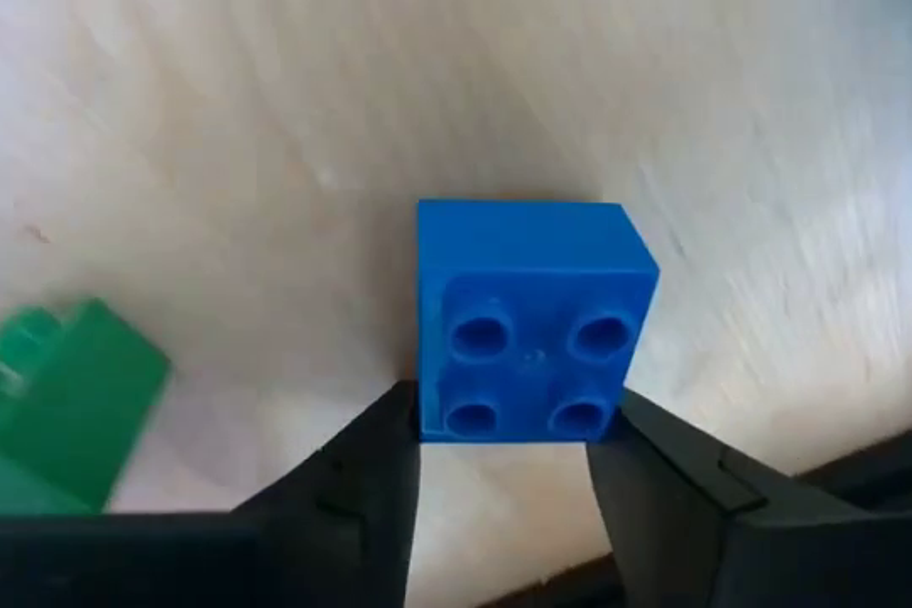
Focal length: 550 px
> Gripper-to-blue block at column 534, row 321 alignment offset, please.
[A] right: 0.2 cm / down: 2.7 cm
[B] right: 0.2 cm / up: 2.7 cm
[B] right: 0.2 cm / up: 2.7 cm
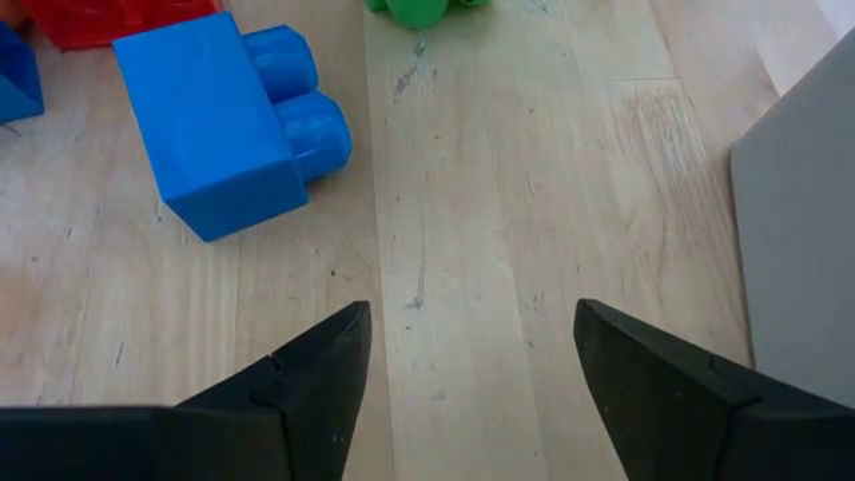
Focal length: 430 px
> Gripper-to-blue block at column 229, row 122 alignment offset, please.
[A] right: 7.2 cm / up: 4.4 cm
[B] right: 7.2 cm / down: 4.4 cm
[C] left: 7.2 cm / down: 4.4 cm
[D] left: 7.2 cm / up: 4.4 cm
[D] left: 7.2 cm / up: 4.4 cm
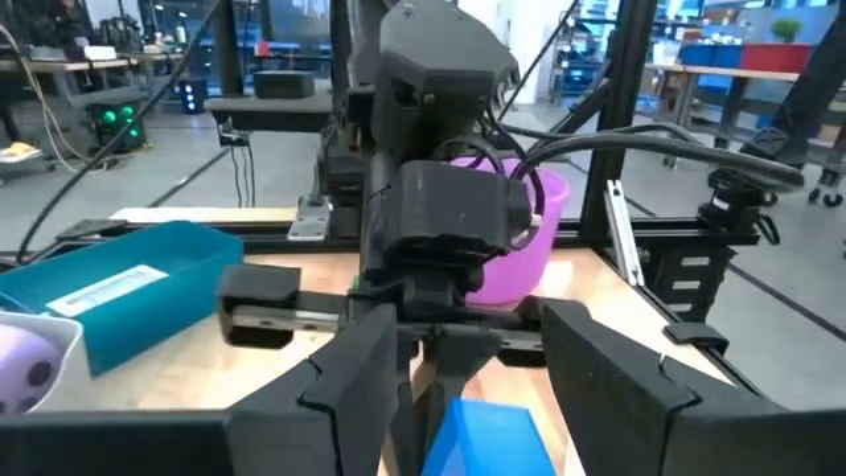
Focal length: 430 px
> Gripper-to-block at column 483, row 436 alignment offset, please.
[A] right: 1.0 cm / down: 6.2 cm
[B] right: 1.0 cm / up: 6.2 cm
[A] right: 1.0 cm / down: 6.2 cm
